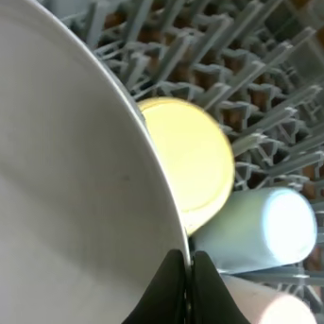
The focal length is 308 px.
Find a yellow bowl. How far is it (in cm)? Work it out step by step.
Pixel: (194, 163)
Edges: (174, 99), (217, 212)
Apparent span = sqrt((217 - 174)**2 + (212 - 99)**2) = 121 px
True span ~ 9.2 cm
Depth = focal length * true span / apparent span = 308 * 9.2 / 121 = 23.4 cm
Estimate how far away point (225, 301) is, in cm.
6.2
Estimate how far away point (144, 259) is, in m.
0.120
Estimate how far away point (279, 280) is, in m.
0.249
